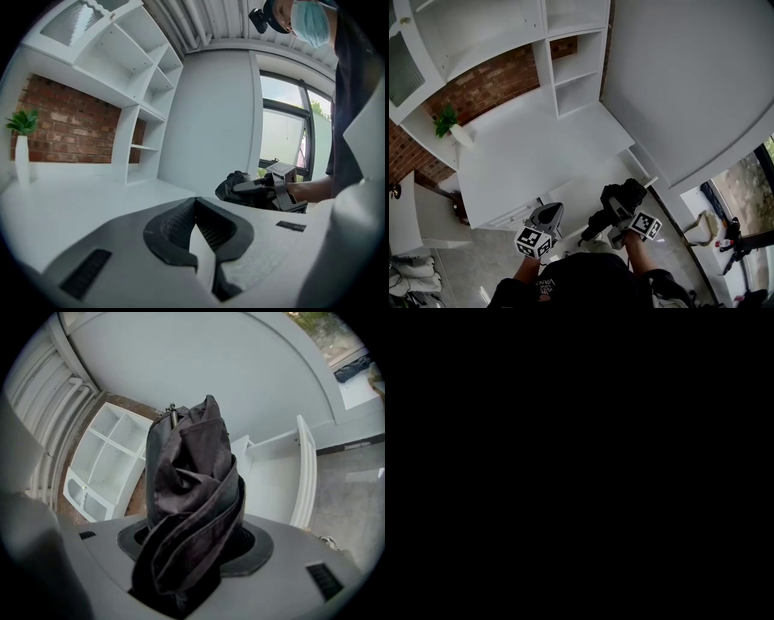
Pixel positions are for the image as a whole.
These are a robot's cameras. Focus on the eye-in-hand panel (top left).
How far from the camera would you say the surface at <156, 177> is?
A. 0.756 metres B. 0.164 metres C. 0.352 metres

A. 0.756 metres

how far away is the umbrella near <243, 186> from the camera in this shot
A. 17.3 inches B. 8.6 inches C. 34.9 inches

B. 8.6 inches

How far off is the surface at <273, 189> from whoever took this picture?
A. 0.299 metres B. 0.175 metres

B. 0.175 metres

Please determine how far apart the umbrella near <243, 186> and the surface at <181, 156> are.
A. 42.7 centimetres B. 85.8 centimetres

B. 85.8 centimetres

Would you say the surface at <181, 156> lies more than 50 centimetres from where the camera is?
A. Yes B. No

A. Yes

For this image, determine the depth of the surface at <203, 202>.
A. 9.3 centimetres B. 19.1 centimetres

A. 9.3 centimetres

